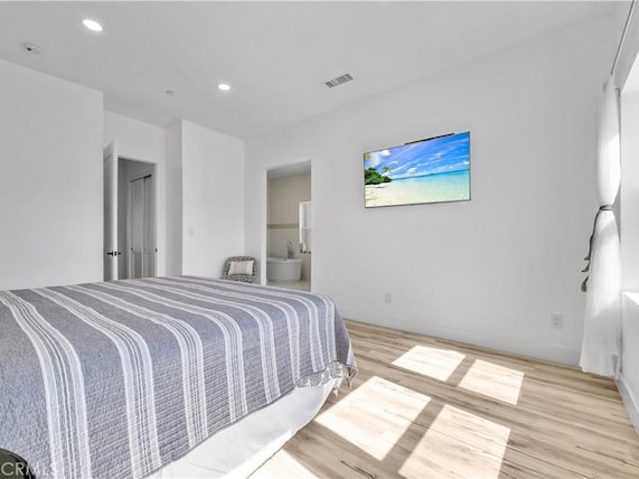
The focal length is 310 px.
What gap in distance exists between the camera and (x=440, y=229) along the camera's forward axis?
10.5ft

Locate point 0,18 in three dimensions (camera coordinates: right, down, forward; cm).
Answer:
(-248, -171, 227)

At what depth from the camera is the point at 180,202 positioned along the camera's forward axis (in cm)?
434

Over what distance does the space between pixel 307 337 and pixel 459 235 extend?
2.12m

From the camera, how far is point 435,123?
3240 millimetres

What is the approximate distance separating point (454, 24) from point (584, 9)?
0.92m

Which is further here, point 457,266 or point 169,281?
point 457,266

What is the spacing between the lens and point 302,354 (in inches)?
63.3

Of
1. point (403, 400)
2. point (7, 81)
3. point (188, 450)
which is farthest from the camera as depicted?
point (7, 81)

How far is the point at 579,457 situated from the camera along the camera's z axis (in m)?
1.48

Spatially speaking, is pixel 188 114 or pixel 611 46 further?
pixel 188 114

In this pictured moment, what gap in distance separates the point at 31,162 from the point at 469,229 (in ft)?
14.5

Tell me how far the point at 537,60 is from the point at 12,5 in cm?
414

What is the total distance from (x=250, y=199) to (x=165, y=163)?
141 centimetres

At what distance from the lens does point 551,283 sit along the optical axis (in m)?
2.63

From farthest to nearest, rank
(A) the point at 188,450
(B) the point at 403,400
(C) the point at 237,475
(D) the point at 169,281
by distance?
(D) the point at 169,281 > (B) the point at 403,400 > (C) the point at 237,475 > (A) the point at 188,450

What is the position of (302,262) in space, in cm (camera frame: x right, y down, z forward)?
(-42, 55, 734)

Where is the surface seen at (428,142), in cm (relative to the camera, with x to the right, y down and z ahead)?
(112, -101, 324)

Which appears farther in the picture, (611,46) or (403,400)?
(611,46)

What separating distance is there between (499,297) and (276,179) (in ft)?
19.8

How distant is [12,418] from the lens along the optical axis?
2.39 ft

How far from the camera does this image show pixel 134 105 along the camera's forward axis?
150 inches

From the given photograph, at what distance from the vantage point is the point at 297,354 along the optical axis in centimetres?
157
